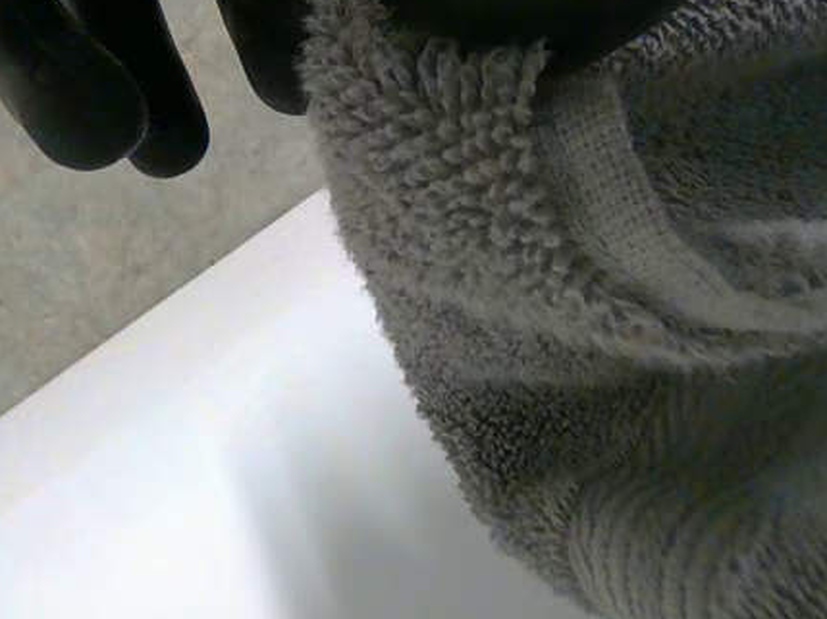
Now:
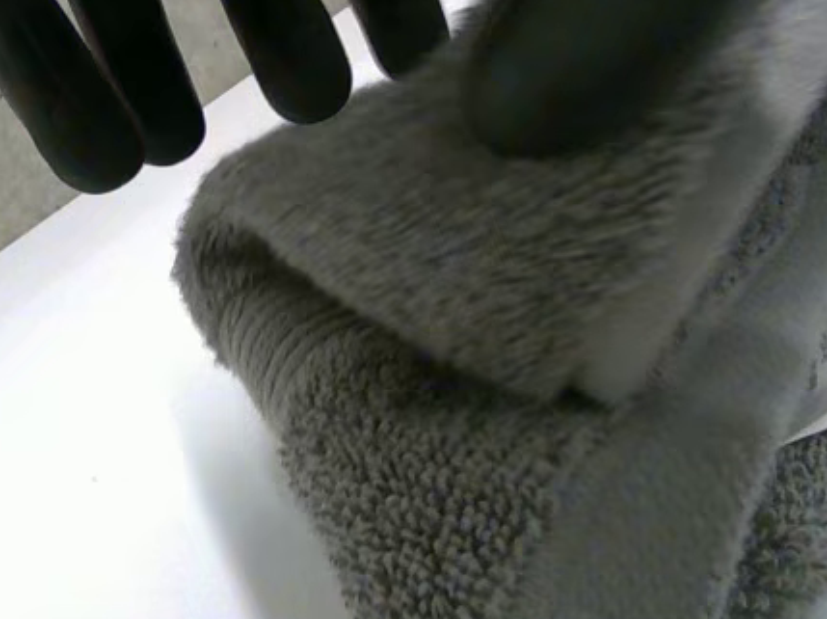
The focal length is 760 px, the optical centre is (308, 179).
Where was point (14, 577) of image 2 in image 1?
out of view
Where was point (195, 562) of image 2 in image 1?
out of view
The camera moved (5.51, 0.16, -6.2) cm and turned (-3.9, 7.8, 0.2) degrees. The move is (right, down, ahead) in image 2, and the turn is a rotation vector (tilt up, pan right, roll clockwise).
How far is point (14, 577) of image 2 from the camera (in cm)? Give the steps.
Match in image 1: out of view, so can't triangulate
Depth ≈ 23.1 cm
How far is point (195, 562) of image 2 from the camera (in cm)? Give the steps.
Match in image 1: out of view, so can't triangulate
Depth ≈ 19.4 cm
